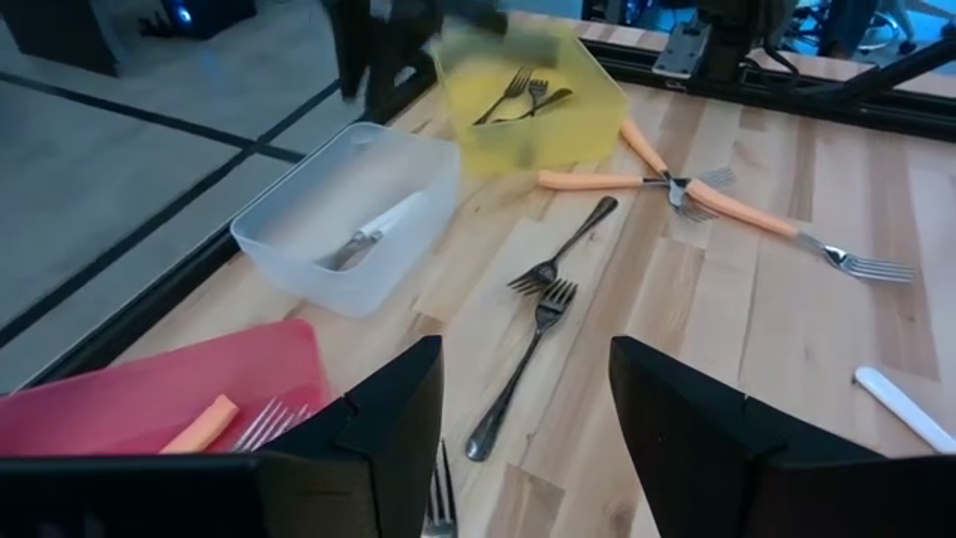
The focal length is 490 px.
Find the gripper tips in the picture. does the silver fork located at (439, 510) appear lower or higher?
The silver fork located at (439, 510) is lower in the picture.
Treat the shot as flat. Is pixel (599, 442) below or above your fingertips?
In the shot, pixel (599, 442) is below the fingertips.
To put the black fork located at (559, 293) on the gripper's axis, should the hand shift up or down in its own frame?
Go down.
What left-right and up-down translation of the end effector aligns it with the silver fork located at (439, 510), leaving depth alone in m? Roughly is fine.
Just 0.04 m left and 0.19 m down.
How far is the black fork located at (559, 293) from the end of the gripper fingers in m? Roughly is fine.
I'd put it at 0.31 m.
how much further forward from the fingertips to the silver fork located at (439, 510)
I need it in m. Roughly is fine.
It's 0.14 m.
